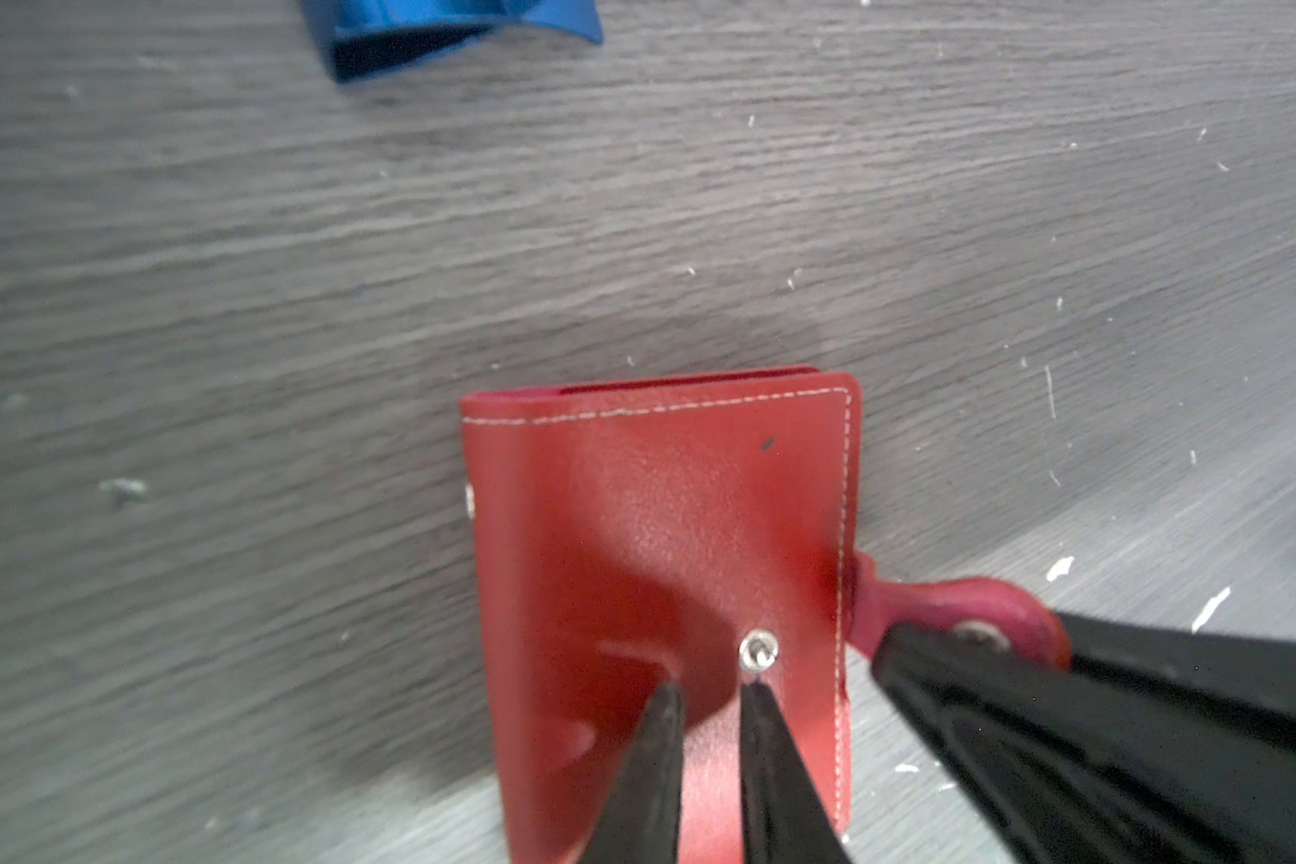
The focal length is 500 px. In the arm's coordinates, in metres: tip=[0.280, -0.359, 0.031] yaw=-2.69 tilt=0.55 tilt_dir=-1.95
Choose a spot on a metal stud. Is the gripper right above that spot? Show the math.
Metal stud: pixel (759, 650)
Where the gripper would land: (696, 723)
Gap right in the picture ≈ 0.011 m
Gap up in the picture ≈ 0.012 m
Picture right, in the arm's axes = (cos(yaw), sin(yaw)) = (cos(-2.69), sin(-2.69)) = (-0.900, -0.436)
Picture up, in the arm's axes = (-sin(yaw), cos(yaw)) = (0.436, -0.900)
Move = gap right · picture right + gap up · picture up = 0.011 · (-0.900, -0.436) + 0.012 · (0.436, -0.900) = (-0.005, -0.016) m
New position = tip + move = (0.280, -0.359) + (-0.005, -0.016) = (0.275, -0.375) m
Distance to move = √((-0.005)² + (-0.016)²) = 0.017 m
Lined up (within 0.02 m)? 0.017 < 0.02, so yes
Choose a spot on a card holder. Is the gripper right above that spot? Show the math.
Card holder: pixel (653, 528)
Where the gripper would land: (696, 723)
Gap right in the picture ≈ -0.009 m
Gap up in the picture ≈ 0.037 m
Picture right, in the arm's axes = (cos(yaw), sin(yaw)) = (cos(-2.69), sin(-2.69)) = (-0.900, -0.436)
Picture up, in the arm's axes = (-sin(yaw), cos(yaw)) = (0.436, -0.900)
Move = gap right · picture right + gap up · picture up = -0.009 · (-0.900, -0.436) + 0.037 · (0.436, -0.900) = (0.024, -0.029) m
New position = tip + move = (0.280, -0.359) + (0.024, -0.029) = (0.304, -0.388) m
Distance to move = √(0.024² + (-0.029)²) = 0.038 m
Lined up (within 0.02 m)? 0.038 ≥ 0.02, so no
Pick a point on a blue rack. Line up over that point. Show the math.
Blue rack: pixel (452, 32)
Where the gripper would land: (696, 723)
Gap right in the picture ≈ -0.037 m
Gap up in the picture ≈ 0.108 m
Picture right, in the arm's axes = (cos(yaw), sin(yaw)) = (cos(-2.69), sin(-2.69)) = (-0.900, -0.436)
Picture up, in the arm's axes = (-sin(yaw), cos(yaw)) = (0.436, -0.900)
Move = gap right · picture right + gap up · picture up = -0.037 · (-0.900, -0.436) + 0.108 · (0.436, -0.900) = (0.080, -0.081) m
New position = tip + move = (0.280, -0.359) + (0.080, -0.081) = (0.360, -0.440) m
Distance to move = √(0.080² + (-0.081)²) = 0.114 m
Already lined up (within 0.02 m)? 0.114 ≥ 0.02, so no
